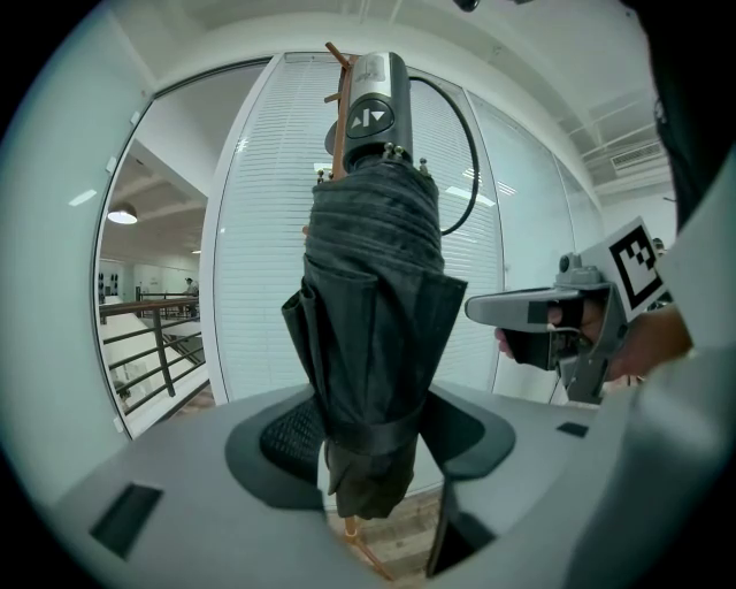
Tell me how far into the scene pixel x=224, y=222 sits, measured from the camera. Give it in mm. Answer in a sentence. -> The camera is separated from pixel x=224, y=222 by 410 mm.
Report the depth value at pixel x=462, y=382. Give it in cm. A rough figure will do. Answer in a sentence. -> Seen from the camera, pixel x=462, y=382 lies at a depth of 59 cm.
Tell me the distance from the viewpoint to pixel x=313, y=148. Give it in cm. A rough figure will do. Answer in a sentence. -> Measured from the camera, pixel x=313, y=148 is 46 cm away.
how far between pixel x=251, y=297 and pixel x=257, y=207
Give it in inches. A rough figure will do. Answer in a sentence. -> The distance from pixel x=251, y=297 to pixel x=257, y=207 is 11 in.
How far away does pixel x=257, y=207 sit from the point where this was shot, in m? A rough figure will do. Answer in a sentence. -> From the lens, pixel x=257, y=207 is about 0.43 m away.
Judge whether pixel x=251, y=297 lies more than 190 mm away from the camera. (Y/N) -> Y
